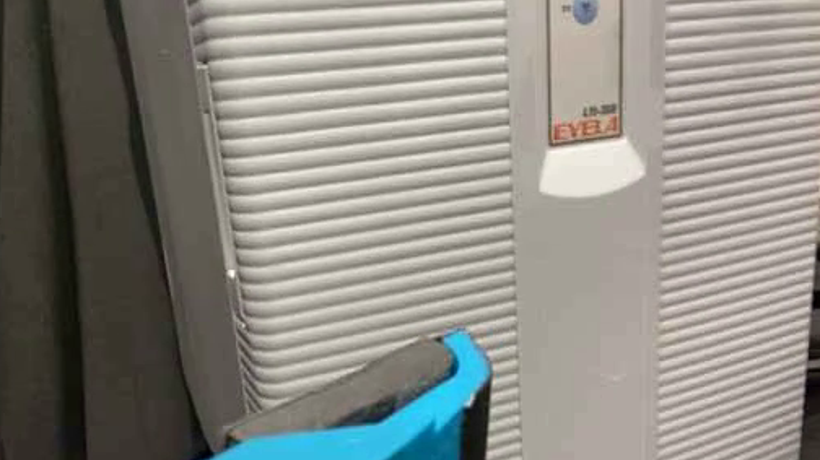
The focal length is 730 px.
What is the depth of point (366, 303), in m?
0.28
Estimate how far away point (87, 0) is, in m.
0.50
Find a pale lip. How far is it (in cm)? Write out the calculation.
Location: (594, 171)
Edges: (586, 146), (594, 197)
Size in the image = sqrt((594 - 586)^2 + (197 - 146)^2) = 52 px
Real size ≈ 2.2 cm
Distance from the camera = focal length * real size / size in the image = 730 * 2.2 / 52 = 30.9 cm
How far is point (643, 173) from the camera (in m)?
0.32
